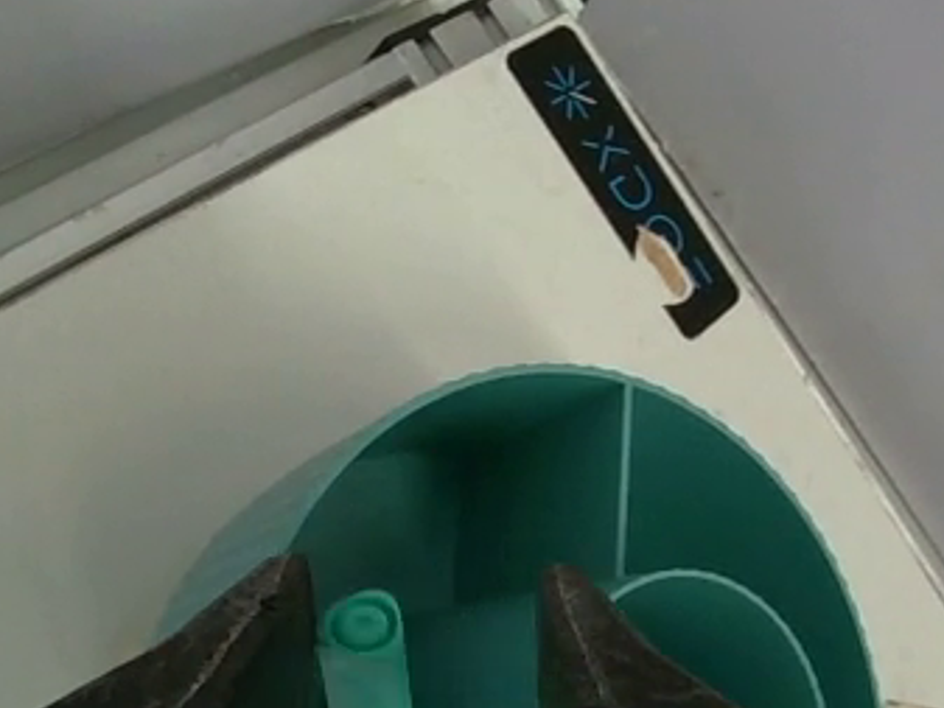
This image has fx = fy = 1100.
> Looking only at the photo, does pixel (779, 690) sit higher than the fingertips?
No
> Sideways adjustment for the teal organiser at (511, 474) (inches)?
Right by 0.6 inches
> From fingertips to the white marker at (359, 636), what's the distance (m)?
0.011 meters
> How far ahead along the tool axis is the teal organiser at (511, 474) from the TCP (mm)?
77 millimeters
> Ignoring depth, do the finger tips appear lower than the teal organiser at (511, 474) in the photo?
Yes
